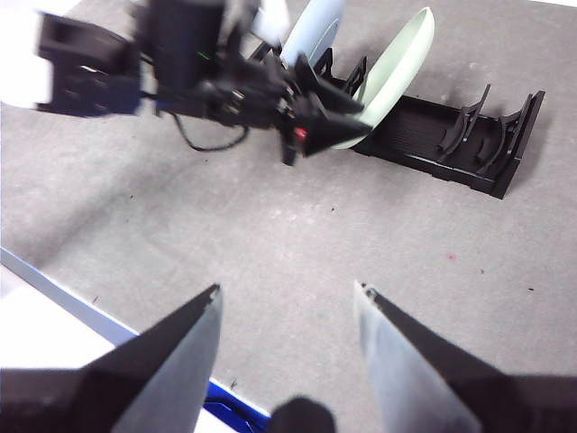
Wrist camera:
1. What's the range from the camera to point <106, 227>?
22.8 inches
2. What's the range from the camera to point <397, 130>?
23.1 inches
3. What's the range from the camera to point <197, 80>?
14.1 inches
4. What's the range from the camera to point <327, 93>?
16.3 inches
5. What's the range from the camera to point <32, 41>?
11.9 inches
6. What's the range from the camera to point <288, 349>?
18.0 inches
